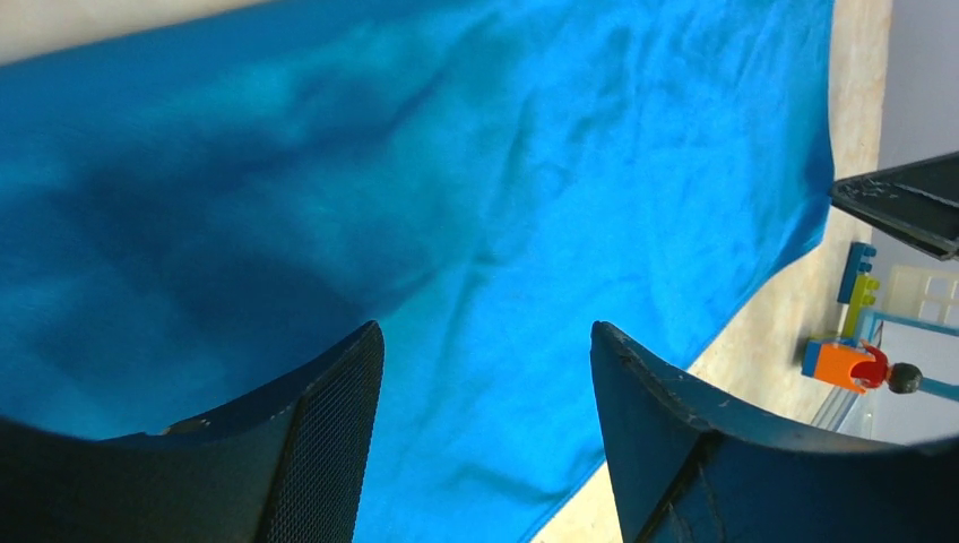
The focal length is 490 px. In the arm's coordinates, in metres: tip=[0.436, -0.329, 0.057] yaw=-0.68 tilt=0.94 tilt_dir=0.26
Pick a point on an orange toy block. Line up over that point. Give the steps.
Orange toy block: pixel (843, 363)
Spot straight below the gripper: (426, 312)
Offset right in the image ≈ 0.395 m
Offset up in the image ≈ -0.100 m
Image right, in the arm's axes = (cos(yaw), sin(yaw)) = (cos(-0.68), sin(-0.68)) = (0.778, -0.629)
Image up, in the arm's axes = (-sin(yaw), cos(yaw)) = (0.629, 0.778)
Move = offset right × image right + offset up × image up = 0.395 × (0.778, -0.629) + (-0.100) × (0.629, 0.778) = (0.244, -0.326) m
Target = tip + move = (0.436, -0.329) + (0.244, -0.326) = (0.680, -0.655) m
Length of the move = √(0.244² + (-0.326)²) = 0.407 m
Lined up to begin with (within 0.02 m)? 0.407 ≥ 0.02, so no
